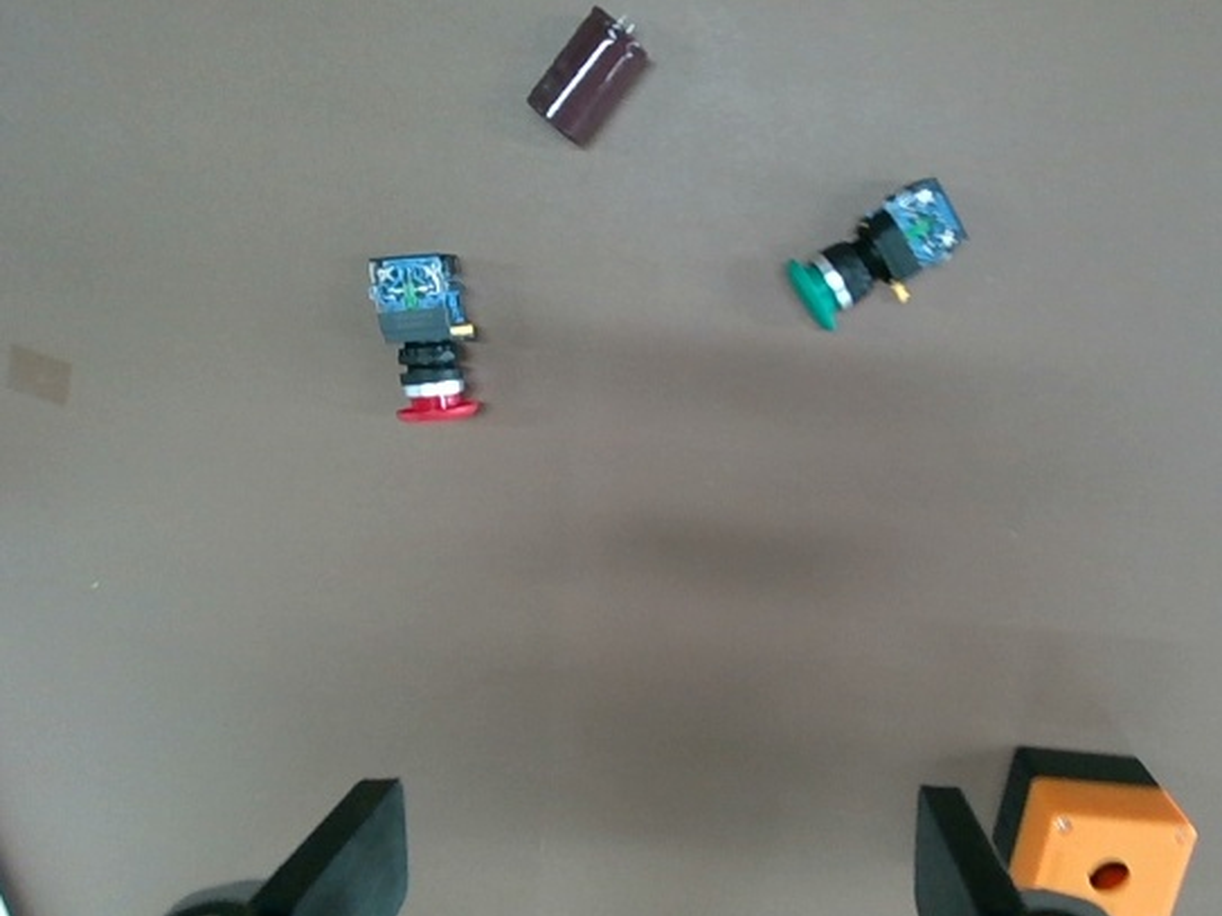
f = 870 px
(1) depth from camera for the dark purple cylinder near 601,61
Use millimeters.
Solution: approximately 376 mm
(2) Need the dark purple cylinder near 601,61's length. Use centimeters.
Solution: approximately 5 cm
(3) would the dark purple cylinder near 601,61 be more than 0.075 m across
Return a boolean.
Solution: false
